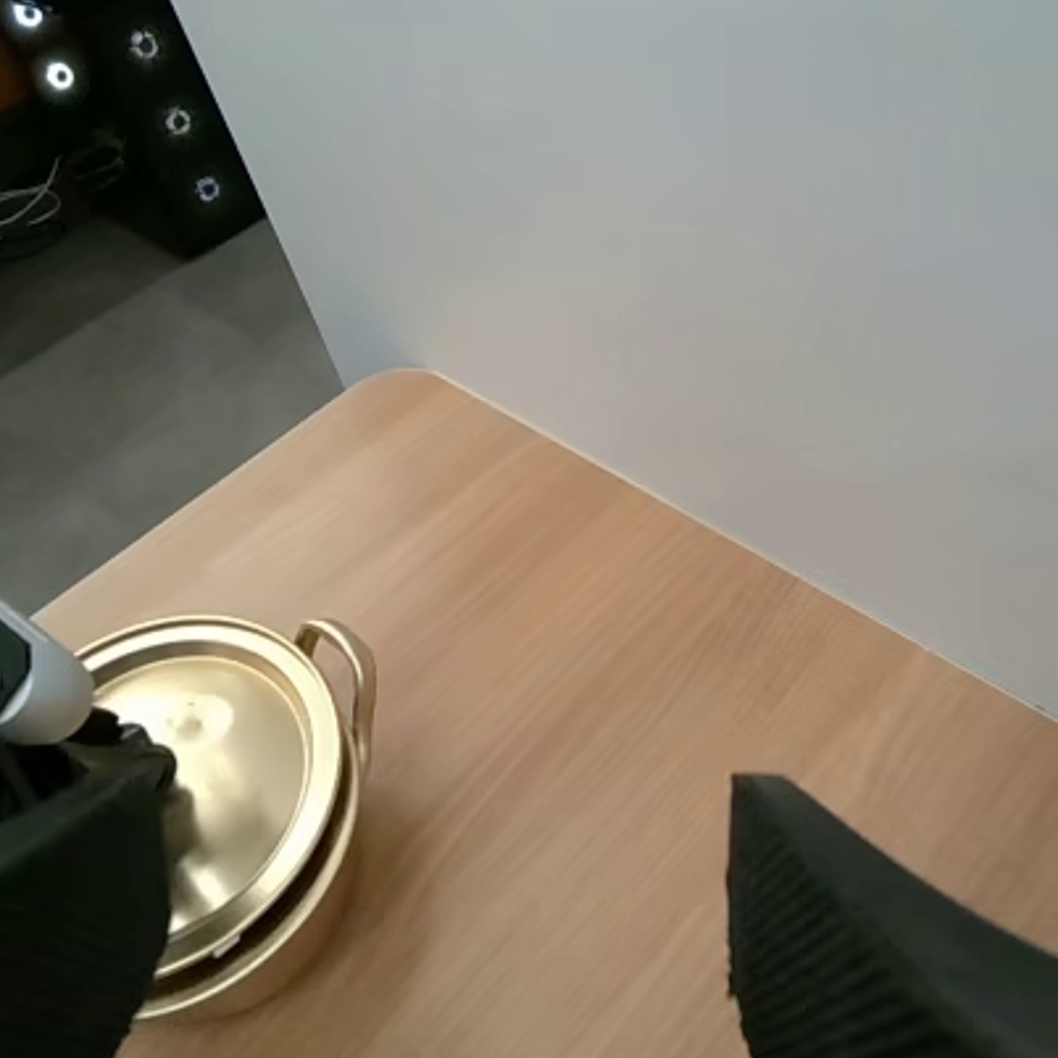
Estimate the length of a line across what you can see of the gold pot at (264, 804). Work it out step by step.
Physical span ≈ 16.7 cm
Edges: (221, 618), (280, 984)
Span in pixels = √((280 - 221)² + (984 - 618)²) = 371 px
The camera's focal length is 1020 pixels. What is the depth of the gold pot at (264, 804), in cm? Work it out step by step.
Depth = focal length × physical span / span in pixels = 1020 × 16.7 / 371 = 45.9 cm
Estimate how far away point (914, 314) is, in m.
0.388
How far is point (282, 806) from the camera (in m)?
0.427
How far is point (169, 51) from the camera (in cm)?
214.5
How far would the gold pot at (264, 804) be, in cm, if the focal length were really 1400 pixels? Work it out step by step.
Depth = focal length × physical span / span in pixels = 1400 × 16.7 / 371 = 63.0 cm
